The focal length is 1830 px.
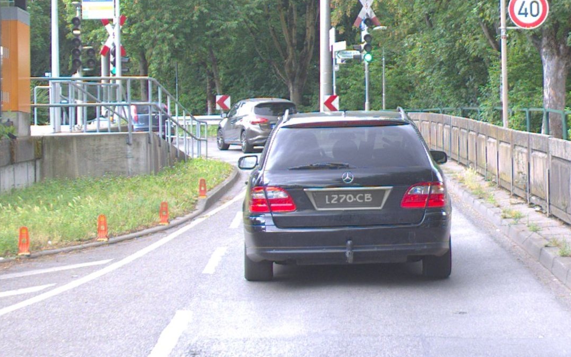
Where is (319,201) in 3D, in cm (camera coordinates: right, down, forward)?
(27, 18, 1451)

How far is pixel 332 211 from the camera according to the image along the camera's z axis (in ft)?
46.2

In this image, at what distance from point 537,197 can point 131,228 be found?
587 cm

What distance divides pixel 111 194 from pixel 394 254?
12.3 meters

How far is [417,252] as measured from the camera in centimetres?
1435

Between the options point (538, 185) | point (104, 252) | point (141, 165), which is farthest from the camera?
point (141, 165)

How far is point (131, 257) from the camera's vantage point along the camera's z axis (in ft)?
60.9

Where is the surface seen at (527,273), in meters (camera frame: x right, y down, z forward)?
(2.14, 0.84, 16.14)

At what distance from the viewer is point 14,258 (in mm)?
18309

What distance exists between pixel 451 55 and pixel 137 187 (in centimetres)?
3100

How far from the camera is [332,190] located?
14.4 metres

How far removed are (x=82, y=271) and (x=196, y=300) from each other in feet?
10.1

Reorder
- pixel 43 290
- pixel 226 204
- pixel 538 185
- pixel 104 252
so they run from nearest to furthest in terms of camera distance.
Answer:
1. pixel 43 290
2. pixel 104 252
3. pixel 538 185
4. pixel 226 204

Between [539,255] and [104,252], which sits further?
[104,252]

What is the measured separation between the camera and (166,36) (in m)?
67.9

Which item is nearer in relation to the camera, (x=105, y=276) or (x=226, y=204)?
(x=105, y=276)

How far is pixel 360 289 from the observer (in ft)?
49.5

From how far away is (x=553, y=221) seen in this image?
67.5 feet

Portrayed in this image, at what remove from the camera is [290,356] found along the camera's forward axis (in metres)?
11.2

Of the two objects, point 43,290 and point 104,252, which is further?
point 104,252

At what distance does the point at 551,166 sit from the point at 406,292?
25.5ft

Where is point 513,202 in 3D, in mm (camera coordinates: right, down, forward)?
(2968, 318, 23649)

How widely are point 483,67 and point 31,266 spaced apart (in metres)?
39.2
